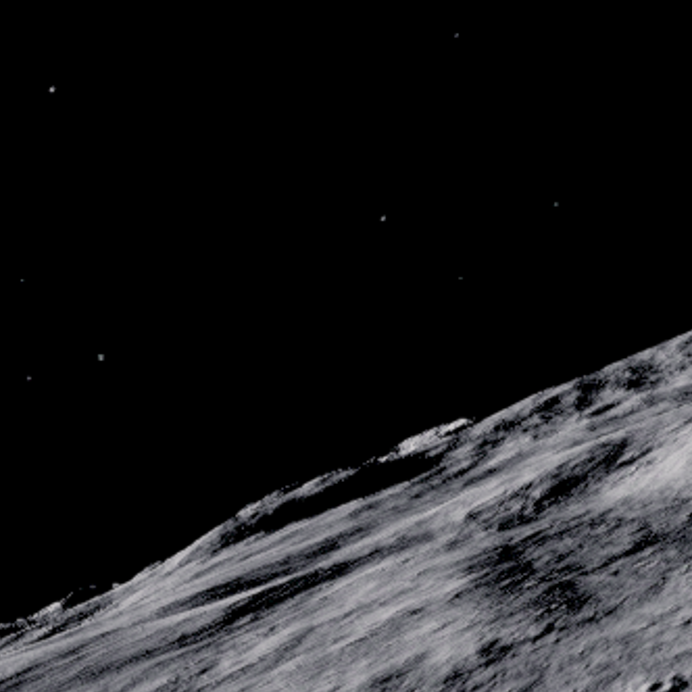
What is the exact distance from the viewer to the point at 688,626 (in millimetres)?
13958

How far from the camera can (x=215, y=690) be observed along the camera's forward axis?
23011 millimetres

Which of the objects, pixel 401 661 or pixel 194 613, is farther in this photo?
pixel 194 613

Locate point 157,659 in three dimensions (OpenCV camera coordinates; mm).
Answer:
(-10741, 18017, 34895)

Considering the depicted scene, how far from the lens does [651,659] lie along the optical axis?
1277 centimetres

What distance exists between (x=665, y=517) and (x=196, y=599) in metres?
56.8

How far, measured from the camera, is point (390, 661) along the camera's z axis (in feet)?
62.0

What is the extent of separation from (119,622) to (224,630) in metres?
39.5

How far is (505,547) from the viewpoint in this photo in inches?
1246

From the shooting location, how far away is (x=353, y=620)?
26492 mm

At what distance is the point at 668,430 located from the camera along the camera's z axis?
4973cm

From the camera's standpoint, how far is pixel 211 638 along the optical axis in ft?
118

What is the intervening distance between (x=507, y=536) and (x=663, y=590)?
1882cm

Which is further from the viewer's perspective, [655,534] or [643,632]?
[655,534]

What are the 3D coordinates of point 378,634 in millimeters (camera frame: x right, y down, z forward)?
(1169, 10633, 22646)

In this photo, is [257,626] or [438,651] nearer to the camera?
[438,651]

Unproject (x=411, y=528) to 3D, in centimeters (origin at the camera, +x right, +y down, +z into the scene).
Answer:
(551, 1591, 5446)

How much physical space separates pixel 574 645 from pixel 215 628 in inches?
1155

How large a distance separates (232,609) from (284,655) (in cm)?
2046

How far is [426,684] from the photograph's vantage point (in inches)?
622

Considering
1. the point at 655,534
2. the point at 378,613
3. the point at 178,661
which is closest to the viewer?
the point at 655,534

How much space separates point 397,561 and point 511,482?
20.6m

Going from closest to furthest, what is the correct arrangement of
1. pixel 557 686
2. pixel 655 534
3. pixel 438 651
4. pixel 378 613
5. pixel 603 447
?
pixel 557 686, pixel 438 651, pixel 655 534, pixel 378 613, pixel 603 447
